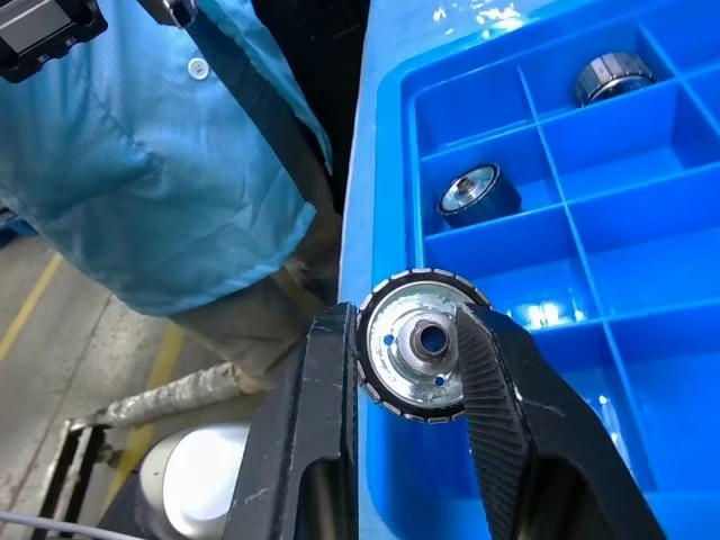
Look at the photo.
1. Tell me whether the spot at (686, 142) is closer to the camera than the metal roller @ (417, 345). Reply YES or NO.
NO
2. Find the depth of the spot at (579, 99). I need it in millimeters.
About 203 mm.
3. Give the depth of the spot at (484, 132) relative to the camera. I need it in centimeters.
Looks like 23.5 cm.
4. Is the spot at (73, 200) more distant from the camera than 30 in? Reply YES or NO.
NO
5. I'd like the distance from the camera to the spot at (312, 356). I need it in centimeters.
Close to 7.6 cm.
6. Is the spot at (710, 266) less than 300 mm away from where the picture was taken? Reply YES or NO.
YES
